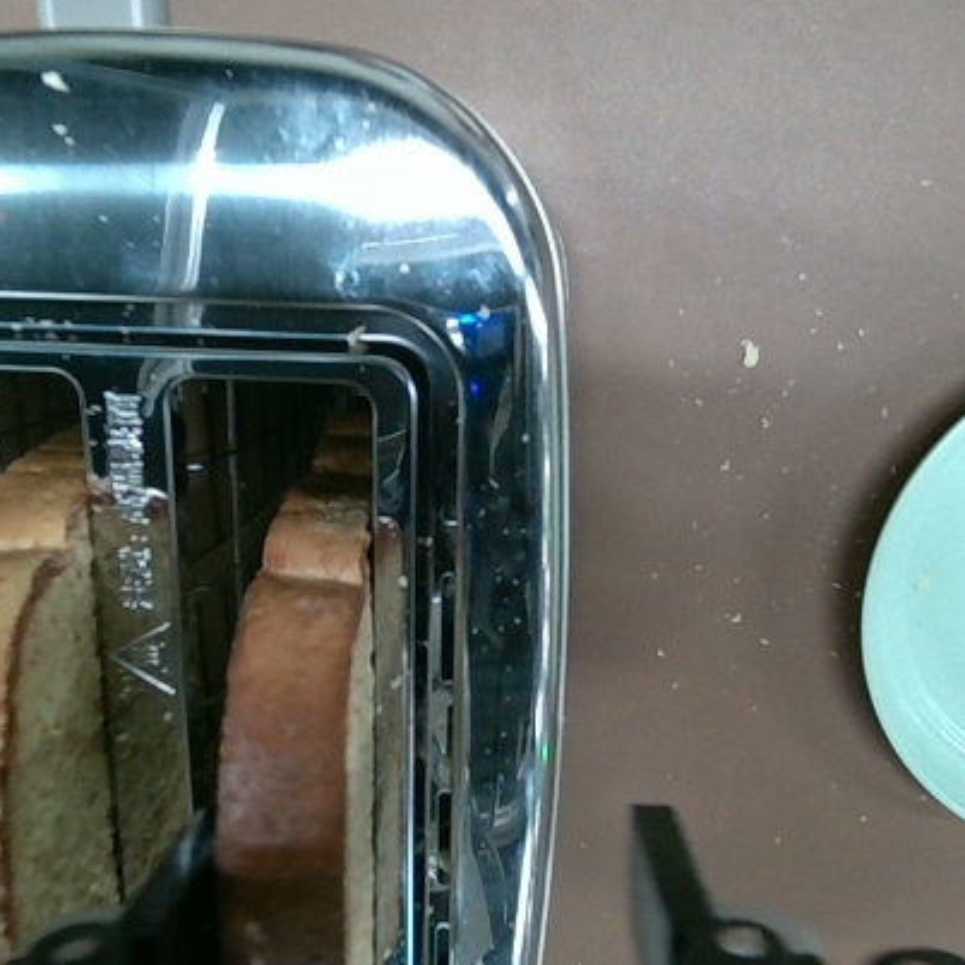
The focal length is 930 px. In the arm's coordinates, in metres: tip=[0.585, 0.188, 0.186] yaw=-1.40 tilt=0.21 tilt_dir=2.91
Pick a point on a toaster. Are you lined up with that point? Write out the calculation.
Toaster: at (152, 171)
Where the gripper would land: (445, 803)
Gap right in the picture ≈ -0.044 m
Gap up in the picture ≈ 0.115 m
Picture right, in the arm's axes = (cos(yaw), sin(yaw)) = (cos(-1.40), sin(-1.40)) = (0.170, -0.985)
Picture up, in the arm's axes = (-sin(yaw), cos(yaw)) = (0.985, 0.170)
Move = gap right · picture right + gap up · picture up = -0.044 · (0.170, -0.985) + 0.115 · (0.985, 0.170) = (0.106, 0.063) m
Target = tip + move = (0.585, 0.188) + (0.106, 0.063) = (0.691, 0.251) m
Distance to move = √(0.106² + 0.063²) = 0.123 m
Lined up (within 0.02 m)? 0.123 ≥ 0.02, so no
